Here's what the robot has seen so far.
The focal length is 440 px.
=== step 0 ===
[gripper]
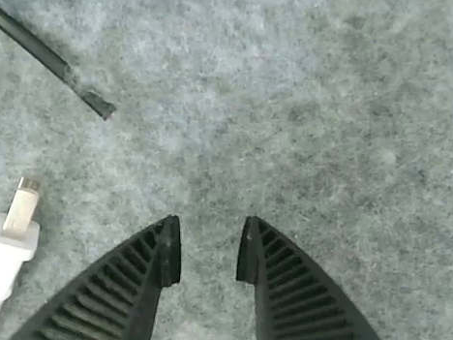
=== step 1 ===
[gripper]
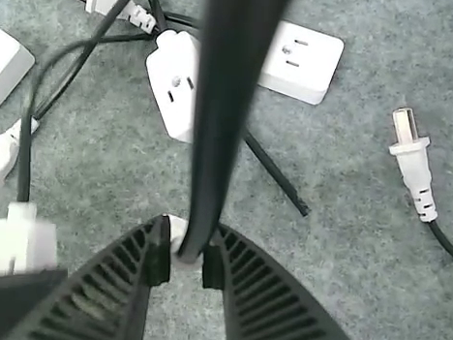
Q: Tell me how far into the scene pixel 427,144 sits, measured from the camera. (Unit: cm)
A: 21.1 cm
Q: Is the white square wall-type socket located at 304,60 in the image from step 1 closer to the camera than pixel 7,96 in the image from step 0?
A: no
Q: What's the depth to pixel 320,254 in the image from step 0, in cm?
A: 15.0 cm
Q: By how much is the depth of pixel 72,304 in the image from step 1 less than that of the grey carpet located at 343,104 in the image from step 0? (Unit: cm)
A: 5.6 cm
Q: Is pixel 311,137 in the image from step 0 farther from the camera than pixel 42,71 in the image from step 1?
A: no
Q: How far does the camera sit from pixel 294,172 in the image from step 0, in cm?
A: 14.8 cm
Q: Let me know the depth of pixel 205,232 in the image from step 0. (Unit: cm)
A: 14.7 cm
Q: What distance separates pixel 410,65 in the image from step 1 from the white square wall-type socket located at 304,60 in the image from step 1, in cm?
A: 6.1 cm
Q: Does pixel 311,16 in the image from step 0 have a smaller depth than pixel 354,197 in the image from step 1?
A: yes
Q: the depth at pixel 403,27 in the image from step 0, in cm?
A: 14.8 cm
